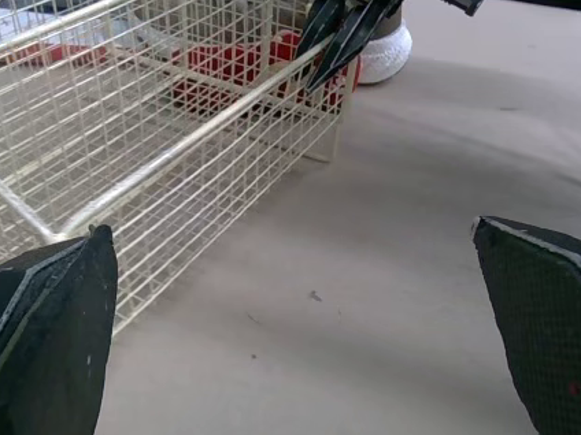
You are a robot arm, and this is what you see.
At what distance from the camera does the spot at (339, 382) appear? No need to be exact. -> The z-distance from the camera to the spot at (339, 382) is 25 centimetres.
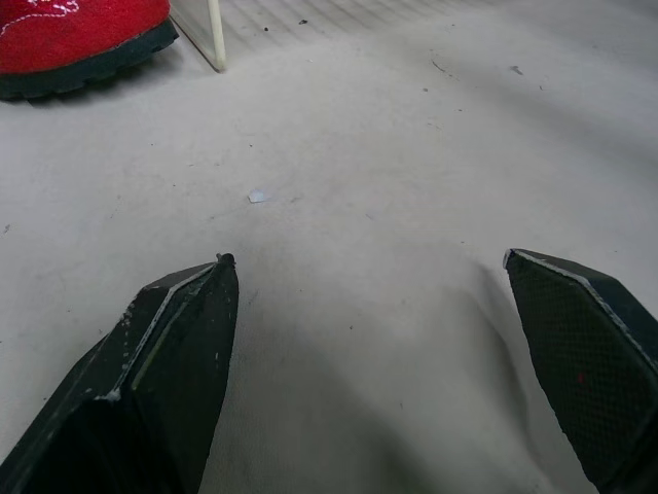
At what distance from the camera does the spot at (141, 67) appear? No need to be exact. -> The z-distance from the camera to the spot at (141, 67) is 18 centimetres.
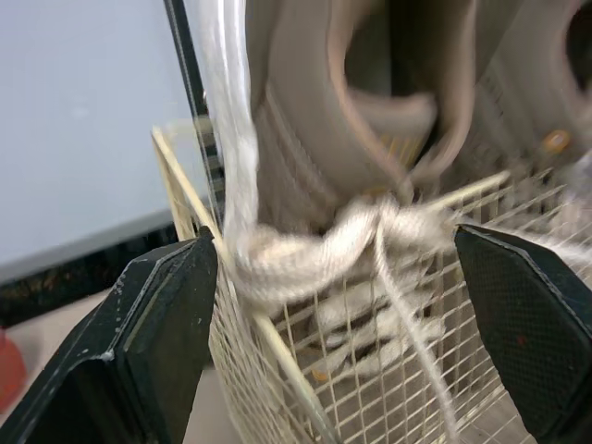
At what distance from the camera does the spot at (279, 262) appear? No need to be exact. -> The z-distance from the camera to the spot at (279, 262) is 10 centimetres.
